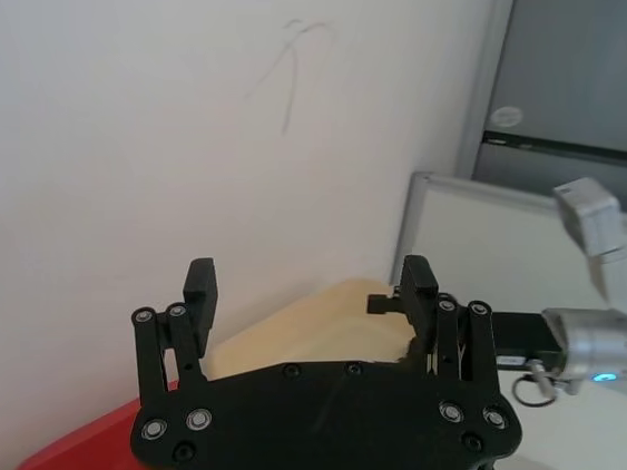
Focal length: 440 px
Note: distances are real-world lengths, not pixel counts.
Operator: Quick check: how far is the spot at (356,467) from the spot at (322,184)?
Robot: approximately 56.1cm
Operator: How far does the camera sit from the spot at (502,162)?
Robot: approximately 109.2cm
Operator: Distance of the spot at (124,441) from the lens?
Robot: approximately 41.5cm
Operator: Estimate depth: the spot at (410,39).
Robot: approximately 69.8cm
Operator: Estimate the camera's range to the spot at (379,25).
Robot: approximately 61.3cm
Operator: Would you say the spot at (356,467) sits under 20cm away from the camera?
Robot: yes
